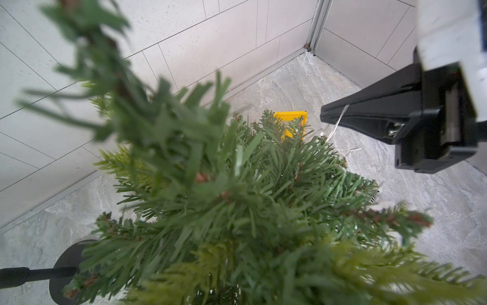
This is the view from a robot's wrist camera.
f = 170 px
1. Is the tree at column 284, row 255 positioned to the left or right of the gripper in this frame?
right
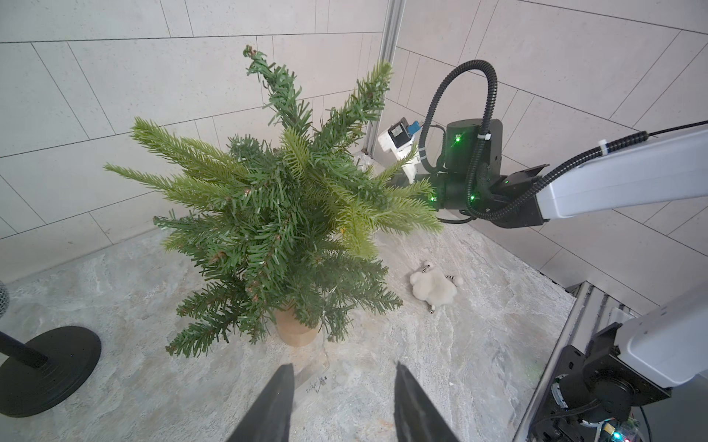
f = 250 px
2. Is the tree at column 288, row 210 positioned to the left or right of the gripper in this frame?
left
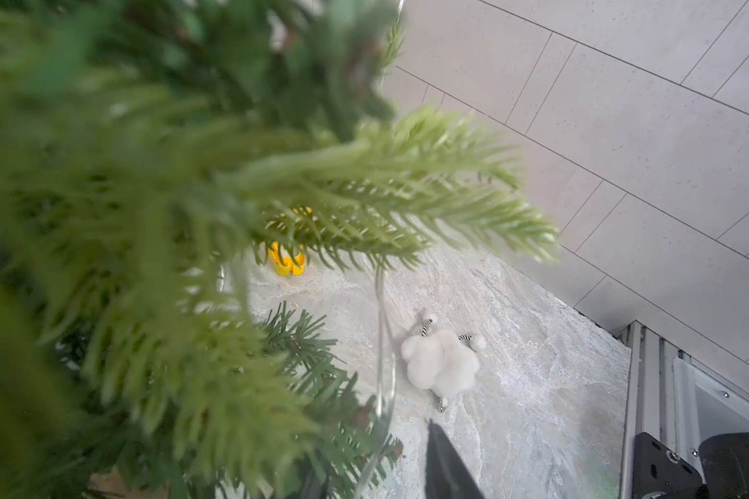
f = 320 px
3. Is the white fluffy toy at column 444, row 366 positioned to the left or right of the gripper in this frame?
right
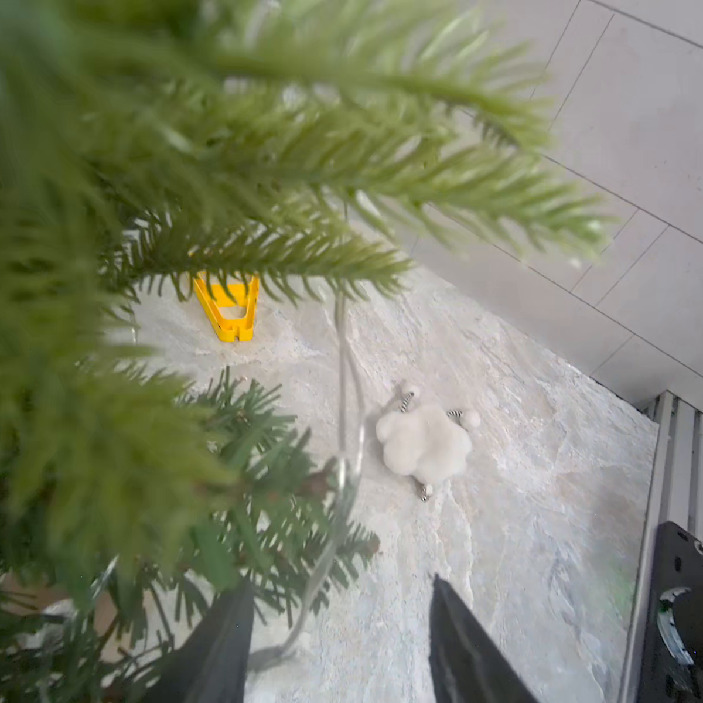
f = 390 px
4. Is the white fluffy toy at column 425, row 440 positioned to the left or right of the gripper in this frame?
right
